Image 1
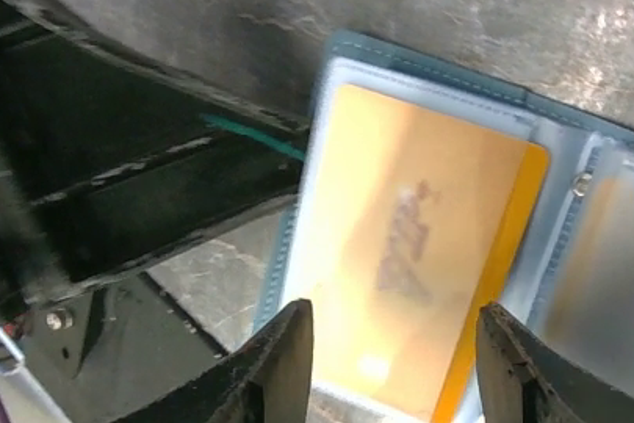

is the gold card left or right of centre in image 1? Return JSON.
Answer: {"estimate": "right"}
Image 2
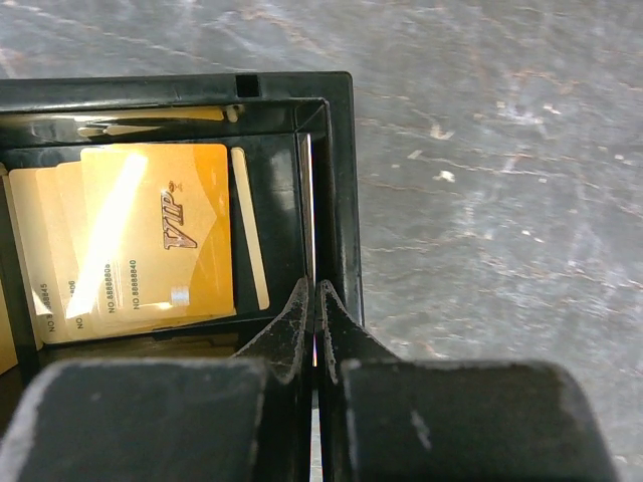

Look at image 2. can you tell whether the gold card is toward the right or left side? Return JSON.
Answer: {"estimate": "left"}
